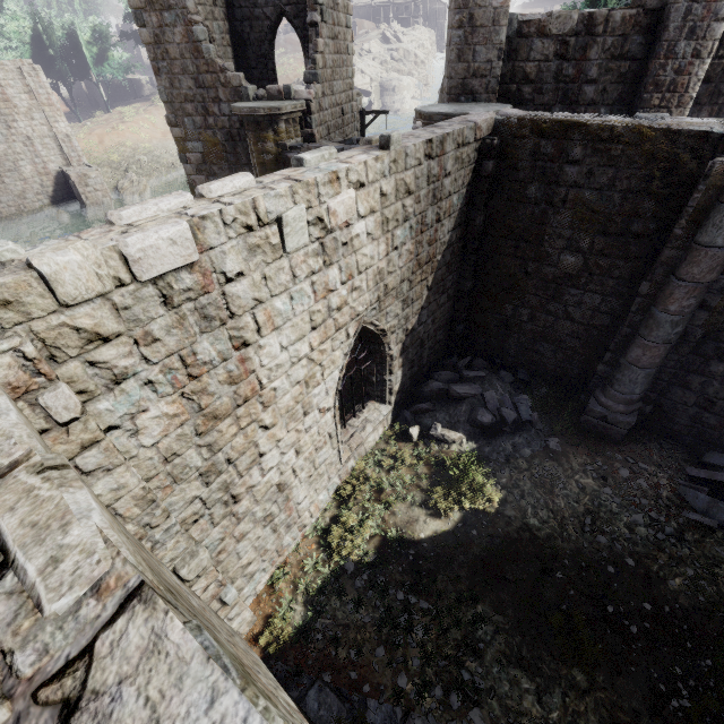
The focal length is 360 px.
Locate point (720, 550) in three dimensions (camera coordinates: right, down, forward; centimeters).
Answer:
(701, 369, 709)

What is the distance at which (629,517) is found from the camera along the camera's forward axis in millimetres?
7660

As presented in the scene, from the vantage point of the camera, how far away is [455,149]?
683cm

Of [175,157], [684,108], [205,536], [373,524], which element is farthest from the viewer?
[175,157]

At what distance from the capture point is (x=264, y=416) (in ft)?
17.4

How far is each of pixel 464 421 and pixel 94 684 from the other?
9097 mm

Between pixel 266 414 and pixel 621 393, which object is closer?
pixel 266 414

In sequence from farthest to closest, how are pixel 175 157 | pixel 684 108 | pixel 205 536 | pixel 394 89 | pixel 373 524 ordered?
pixel 394 89 → pixel 175 157 → pixel 684 108 → pixel 373 524 → pixel 205 536

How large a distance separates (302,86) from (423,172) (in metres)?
62.3

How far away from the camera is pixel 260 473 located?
18.9ft

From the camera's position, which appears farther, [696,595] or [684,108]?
[684,108]

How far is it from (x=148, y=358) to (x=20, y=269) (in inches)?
45.7

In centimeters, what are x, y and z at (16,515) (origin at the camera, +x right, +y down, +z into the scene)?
(-106, 47, 111)

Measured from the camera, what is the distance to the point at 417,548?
7473 millimetres

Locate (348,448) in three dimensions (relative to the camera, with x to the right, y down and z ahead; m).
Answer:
(-0.30, 2.00, 8.38)

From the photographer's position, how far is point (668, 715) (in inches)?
218

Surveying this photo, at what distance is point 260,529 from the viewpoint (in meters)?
6.34

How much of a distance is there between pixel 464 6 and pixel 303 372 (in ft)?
32.2

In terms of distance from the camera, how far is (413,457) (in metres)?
9.00

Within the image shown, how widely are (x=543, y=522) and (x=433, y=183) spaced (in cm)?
722

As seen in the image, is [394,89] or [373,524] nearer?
[373,524]

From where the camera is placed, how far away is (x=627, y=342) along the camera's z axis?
26.3 ft

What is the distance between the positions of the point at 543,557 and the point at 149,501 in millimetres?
7178
